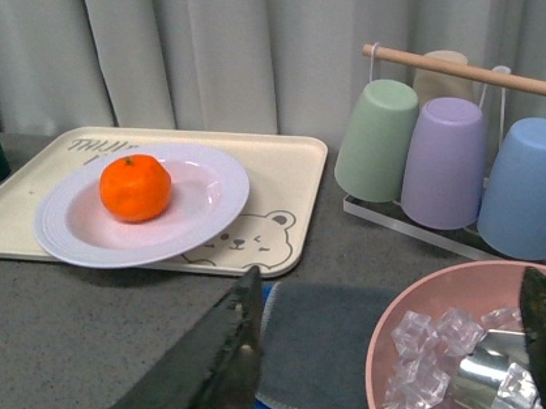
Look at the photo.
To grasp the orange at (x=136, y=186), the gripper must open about 7.2 cm.
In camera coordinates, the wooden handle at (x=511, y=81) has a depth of 49.4 cm.
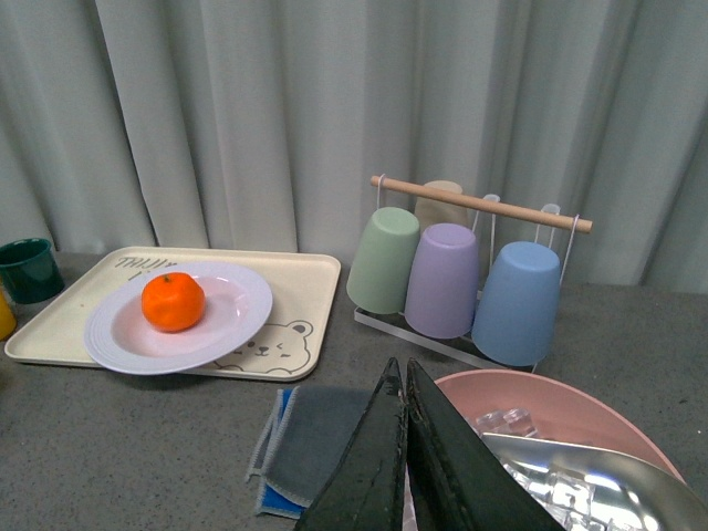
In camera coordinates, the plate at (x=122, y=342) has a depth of 50.7 cm.
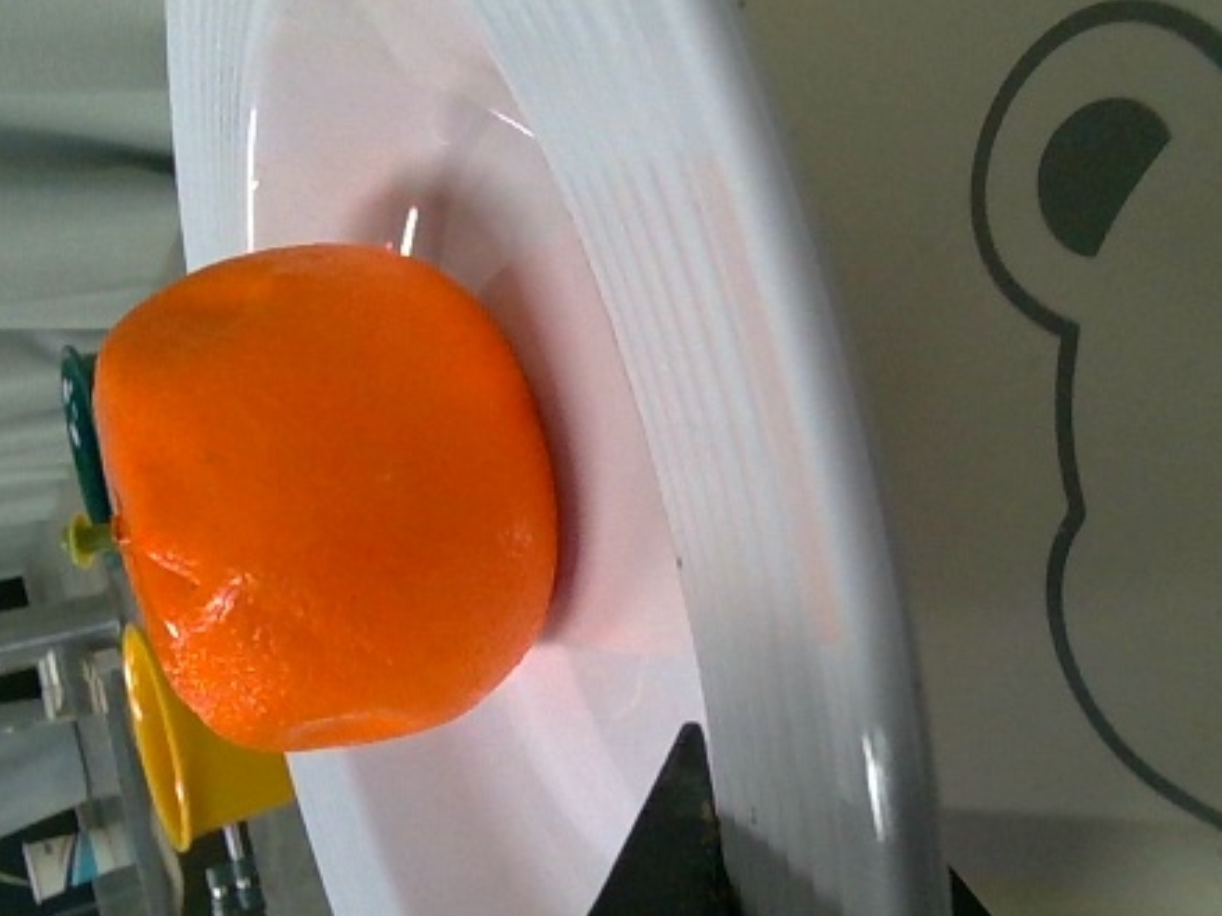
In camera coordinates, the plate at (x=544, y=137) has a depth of 7.7 cm.
